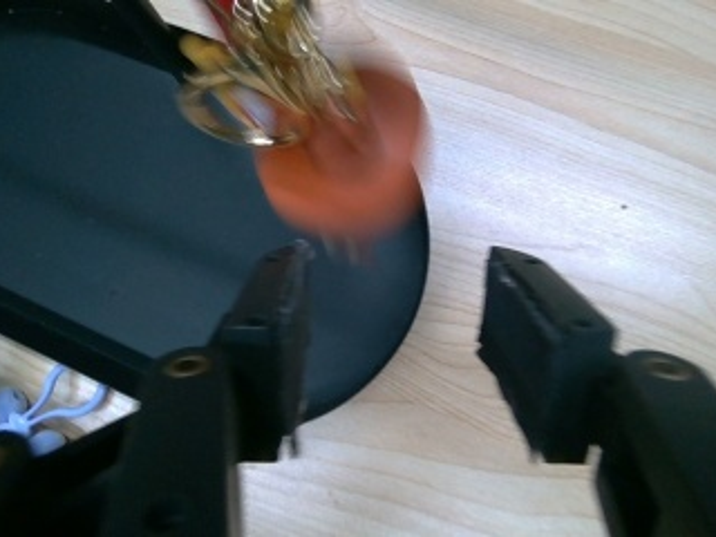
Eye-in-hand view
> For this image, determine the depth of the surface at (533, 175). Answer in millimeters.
The depth is 226 millimeters.
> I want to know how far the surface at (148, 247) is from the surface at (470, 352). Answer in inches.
They're about 6.3 inches apart.
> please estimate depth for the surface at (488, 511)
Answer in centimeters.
Roughly 21.2 centimeters.
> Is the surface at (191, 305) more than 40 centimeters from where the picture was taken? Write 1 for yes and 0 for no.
0
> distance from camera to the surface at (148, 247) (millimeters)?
It's roughly 236 millimeters from the lens.
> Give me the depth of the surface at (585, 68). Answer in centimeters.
It's roughly 23.0 centimeters from the lens.
